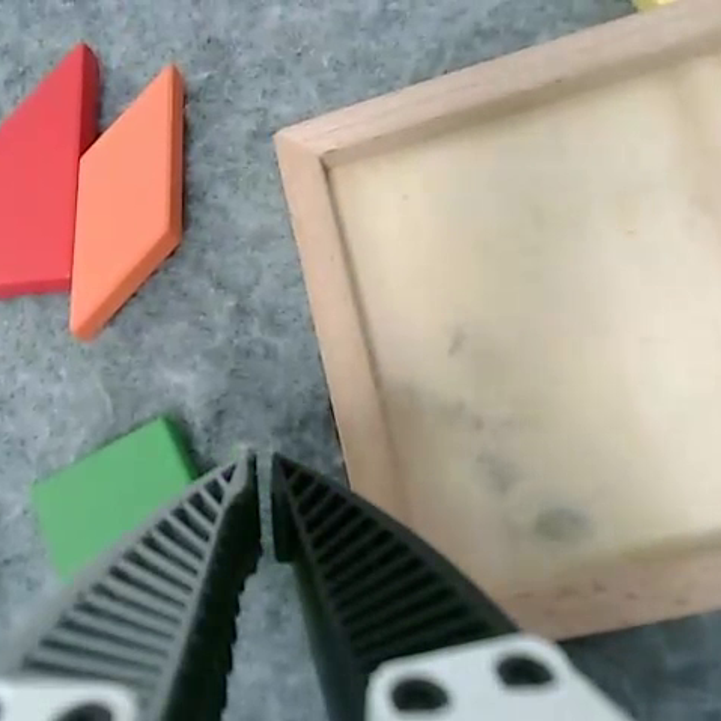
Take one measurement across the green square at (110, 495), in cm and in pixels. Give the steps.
Actual span ≈ 3.7 cm
Edges: (42, 536), (191, 447)
Span in pixels = sqrt((191 - 42)^2 + (536 - 447)^2) = 174 px
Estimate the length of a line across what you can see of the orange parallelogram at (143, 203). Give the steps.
Actual span ≈ 2.7 cm
Edges: (76, 199), (183, 206)
Span in pixels = sqrt((183 - 76)^2 + (206 - 199)^2) = 107 px
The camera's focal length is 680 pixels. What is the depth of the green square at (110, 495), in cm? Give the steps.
Depth = focal length * actual span / span in pixels = 680 * 3.7 / 174 = 14.5 cm
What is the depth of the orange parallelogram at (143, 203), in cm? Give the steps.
Depth = focal length * actual span / span in pixels = 680 * 2.7 / 107 = 17.2 cm
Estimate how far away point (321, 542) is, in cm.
10.3
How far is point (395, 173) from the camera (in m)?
0.16
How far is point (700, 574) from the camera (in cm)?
12.6
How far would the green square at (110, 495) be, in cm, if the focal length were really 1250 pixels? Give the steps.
Depth = focal length * actual span / span in pixels = 1250 * 3.7 / 174 = 26.6 cm
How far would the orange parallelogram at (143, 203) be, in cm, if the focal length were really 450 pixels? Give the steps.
Depth = focal length * actual span / span in pixels = 450 * 2.7 / 107 = 11.4 cm
